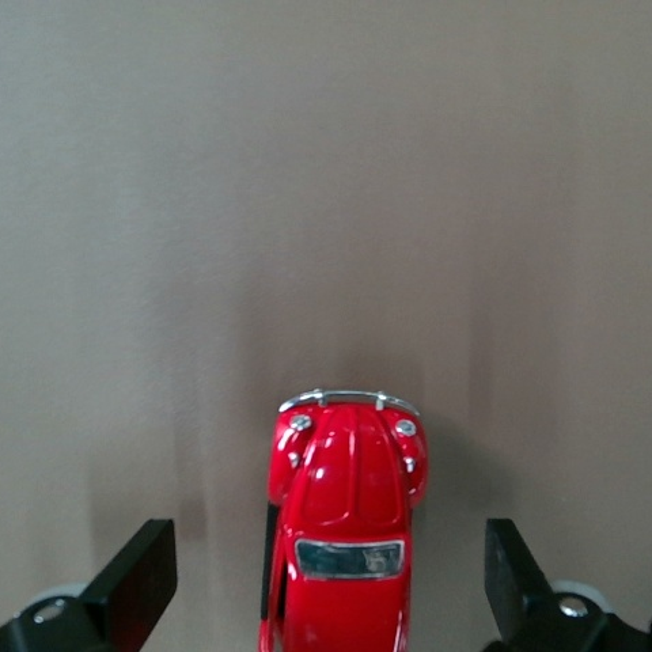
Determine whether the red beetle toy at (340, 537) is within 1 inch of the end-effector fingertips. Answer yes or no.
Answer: no
